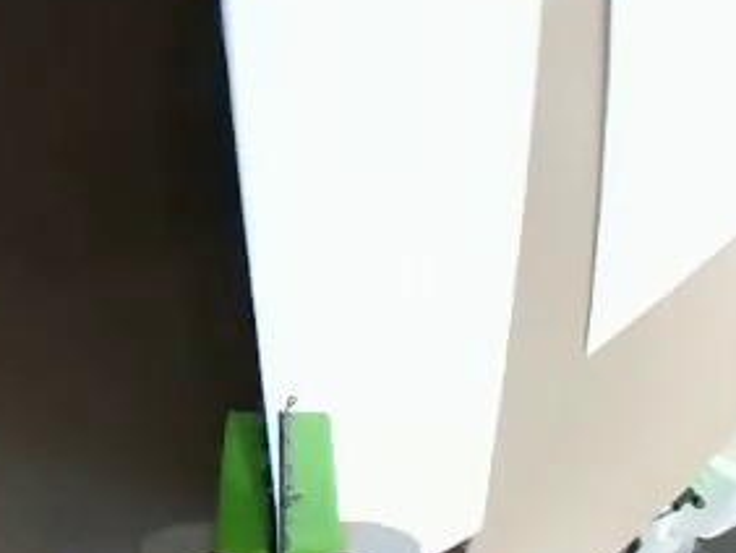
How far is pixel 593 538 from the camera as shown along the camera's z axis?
0.529 meters

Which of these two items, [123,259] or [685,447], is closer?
[123,259]

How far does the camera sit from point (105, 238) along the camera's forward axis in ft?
0.726

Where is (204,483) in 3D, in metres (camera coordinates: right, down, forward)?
(-0.048, 0.063, 0.277)

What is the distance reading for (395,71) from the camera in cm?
18.0

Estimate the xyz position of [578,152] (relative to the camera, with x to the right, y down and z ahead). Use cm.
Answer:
(8.3, -4.7, 36.2)

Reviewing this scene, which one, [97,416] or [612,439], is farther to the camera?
[612,439]

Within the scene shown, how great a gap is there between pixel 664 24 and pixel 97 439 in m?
0.283

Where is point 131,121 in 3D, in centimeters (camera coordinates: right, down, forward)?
(-5.5, -3.6, 21.4)

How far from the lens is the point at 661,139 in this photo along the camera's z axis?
40.8 centimetres

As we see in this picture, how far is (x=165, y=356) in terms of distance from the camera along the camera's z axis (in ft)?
0.815

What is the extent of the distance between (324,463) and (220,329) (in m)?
0.135

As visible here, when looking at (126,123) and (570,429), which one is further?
(570,429)

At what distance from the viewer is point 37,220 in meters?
0.206

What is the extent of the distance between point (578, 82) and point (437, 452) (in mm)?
169

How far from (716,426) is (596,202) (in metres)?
0.311

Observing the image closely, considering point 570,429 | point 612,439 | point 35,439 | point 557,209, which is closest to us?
point 35,439

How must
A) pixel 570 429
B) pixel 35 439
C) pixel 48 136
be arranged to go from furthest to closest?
pixel 570 429
pixel 35 439
pixel 48 136

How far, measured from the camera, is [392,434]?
0.725ft

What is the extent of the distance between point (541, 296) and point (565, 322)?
3.0 cm

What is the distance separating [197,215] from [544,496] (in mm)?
283

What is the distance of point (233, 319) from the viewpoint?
0.262 metres

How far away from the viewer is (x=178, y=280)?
0.242 m
